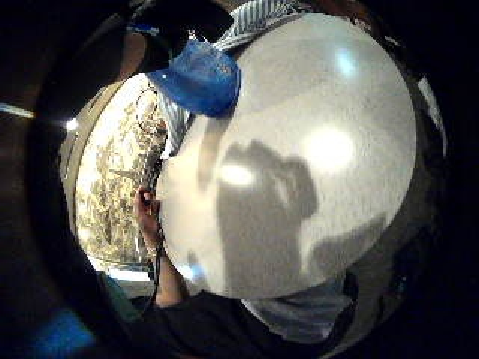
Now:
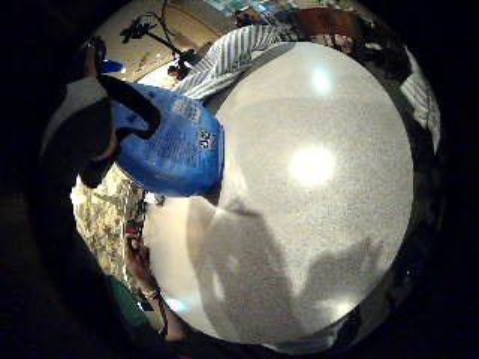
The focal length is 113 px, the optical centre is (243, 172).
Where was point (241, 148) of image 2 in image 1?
[255, 78]
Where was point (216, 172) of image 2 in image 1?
[231, 96]
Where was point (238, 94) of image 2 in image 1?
[254, 50]
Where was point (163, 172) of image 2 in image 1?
[187, 83]
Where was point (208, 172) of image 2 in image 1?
[225, 94]
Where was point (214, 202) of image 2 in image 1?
[228, 121]
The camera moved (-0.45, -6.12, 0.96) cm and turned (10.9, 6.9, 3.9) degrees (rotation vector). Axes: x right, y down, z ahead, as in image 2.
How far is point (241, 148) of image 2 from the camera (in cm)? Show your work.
Match in image 1: (255, 78)
Lens distortion: too large to triangulate
Depth: about 11.1 cm
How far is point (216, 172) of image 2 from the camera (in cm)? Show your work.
Match in image 1: (231, 96)
Lens distortion: too large to triangulate
Depth: about 11.2 cm
